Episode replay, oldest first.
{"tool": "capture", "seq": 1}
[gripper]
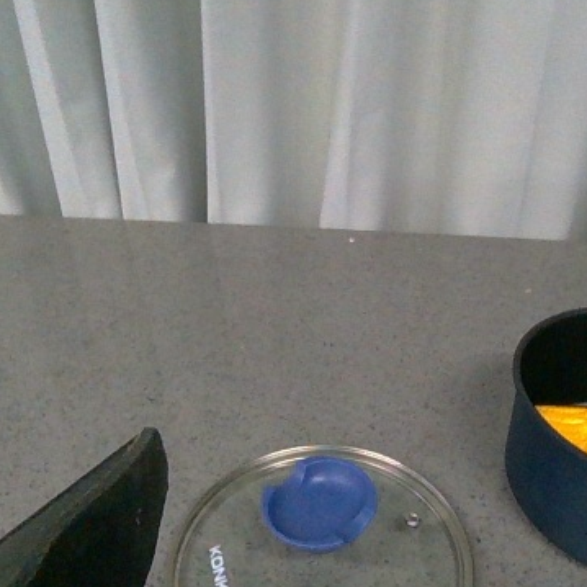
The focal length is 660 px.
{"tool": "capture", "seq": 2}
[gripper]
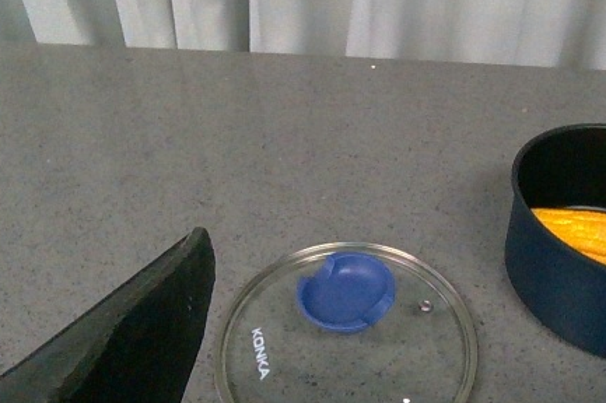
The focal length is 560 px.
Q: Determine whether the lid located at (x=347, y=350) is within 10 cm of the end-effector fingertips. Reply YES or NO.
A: NO
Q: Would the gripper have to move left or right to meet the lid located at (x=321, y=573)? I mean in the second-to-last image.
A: Left
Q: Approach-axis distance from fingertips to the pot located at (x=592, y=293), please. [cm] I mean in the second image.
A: 15.9 cm
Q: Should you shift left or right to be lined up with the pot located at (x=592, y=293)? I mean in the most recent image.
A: Right
